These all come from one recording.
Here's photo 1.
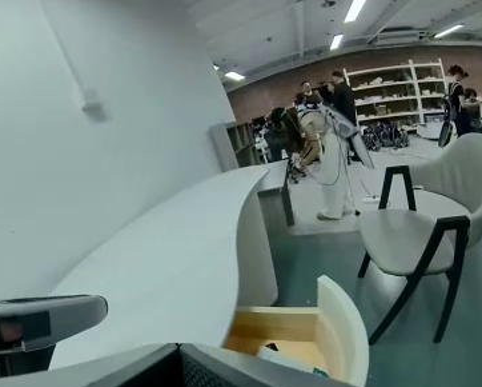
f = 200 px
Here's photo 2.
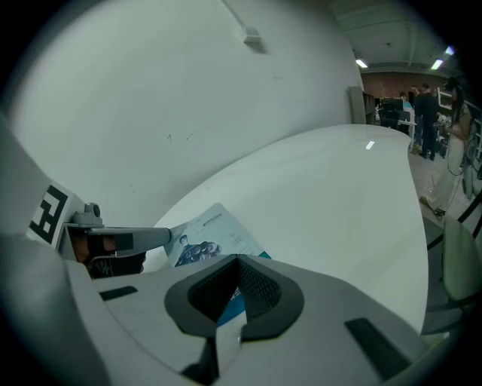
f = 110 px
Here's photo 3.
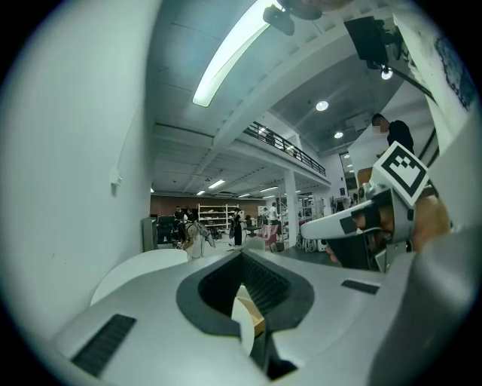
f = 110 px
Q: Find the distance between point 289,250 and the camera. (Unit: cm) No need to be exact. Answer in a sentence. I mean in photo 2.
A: It's roughly 12 cm from the lens.
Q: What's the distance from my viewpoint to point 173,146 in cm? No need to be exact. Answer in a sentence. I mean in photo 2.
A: The depth is 38 cm.
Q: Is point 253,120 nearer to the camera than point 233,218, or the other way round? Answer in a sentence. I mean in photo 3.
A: It's point 253,120.
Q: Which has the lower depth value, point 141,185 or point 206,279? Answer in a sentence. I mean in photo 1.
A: That's point 206,279.
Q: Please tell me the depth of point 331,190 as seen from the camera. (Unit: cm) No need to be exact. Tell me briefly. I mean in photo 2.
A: 16 cm or so.
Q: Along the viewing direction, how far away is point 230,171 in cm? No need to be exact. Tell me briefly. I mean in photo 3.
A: Estimated at 412 cm.
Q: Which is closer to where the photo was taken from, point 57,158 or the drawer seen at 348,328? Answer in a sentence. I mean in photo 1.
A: That would be the drawer seen at 348,328.
